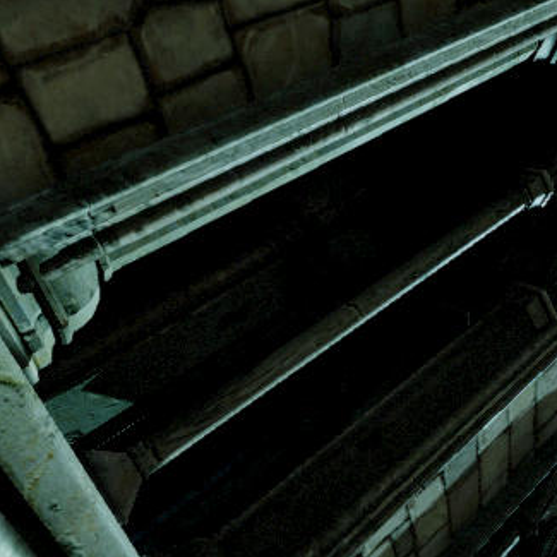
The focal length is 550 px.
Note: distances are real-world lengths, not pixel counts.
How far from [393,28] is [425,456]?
211 cm

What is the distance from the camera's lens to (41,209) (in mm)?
1323

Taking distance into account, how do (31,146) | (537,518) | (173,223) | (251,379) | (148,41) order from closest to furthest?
(31,146) < (148,41) < (173,223) < (251,379) < (537,518)

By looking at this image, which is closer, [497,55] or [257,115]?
[257,115]

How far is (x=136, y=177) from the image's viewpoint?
143cm

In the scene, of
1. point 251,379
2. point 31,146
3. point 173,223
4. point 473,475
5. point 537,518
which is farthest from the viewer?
point 537,518

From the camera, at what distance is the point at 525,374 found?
10.9 ft

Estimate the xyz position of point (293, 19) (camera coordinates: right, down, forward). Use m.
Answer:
(0.05, -0.81, 1.75)

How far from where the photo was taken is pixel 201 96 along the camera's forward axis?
164 cm

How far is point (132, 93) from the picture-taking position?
1.51 m

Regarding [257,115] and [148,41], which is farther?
[257,115]

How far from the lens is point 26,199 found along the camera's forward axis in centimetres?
138

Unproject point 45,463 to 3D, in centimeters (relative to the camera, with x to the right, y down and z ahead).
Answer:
(-60, 48, 142)

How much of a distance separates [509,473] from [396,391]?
1.41m

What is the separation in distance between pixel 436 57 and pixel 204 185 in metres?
1.04

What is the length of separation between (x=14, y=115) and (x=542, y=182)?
273 cm

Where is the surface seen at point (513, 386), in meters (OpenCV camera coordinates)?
(1.42, 0.65, 3.26)

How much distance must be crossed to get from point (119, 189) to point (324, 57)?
0.88 m

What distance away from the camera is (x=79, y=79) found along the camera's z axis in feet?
4.67

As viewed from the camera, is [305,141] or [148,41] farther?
[305,141]

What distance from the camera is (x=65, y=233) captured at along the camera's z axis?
1.41 meters

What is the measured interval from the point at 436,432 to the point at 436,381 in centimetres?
30

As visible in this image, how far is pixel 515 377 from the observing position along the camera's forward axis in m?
3.26
